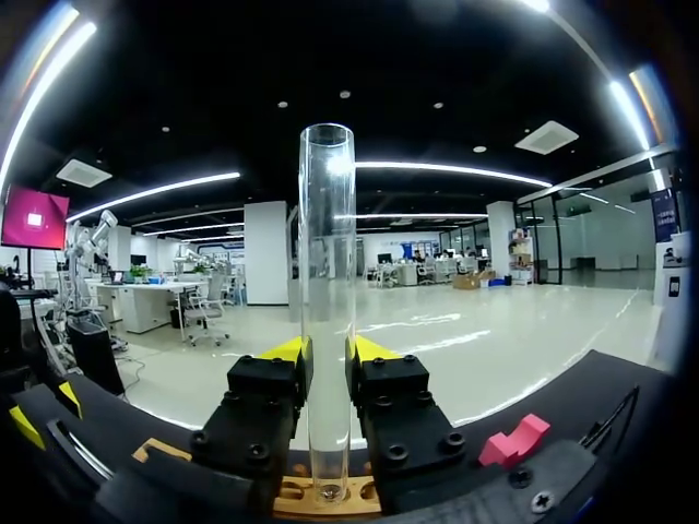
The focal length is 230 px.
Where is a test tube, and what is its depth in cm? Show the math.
Position in the image: (326, 163)
Endpoints: (301, 313), (355, 313)
Apparent size = 355 - 301 = 54 px
Physical size ~ 2.2 cm
Depth = focal length * physical size / apparent size = 230 * 2.2 / 54 = 9.4 cm
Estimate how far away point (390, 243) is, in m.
5.708
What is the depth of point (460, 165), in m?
3.620
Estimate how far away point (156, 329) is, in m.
2.685
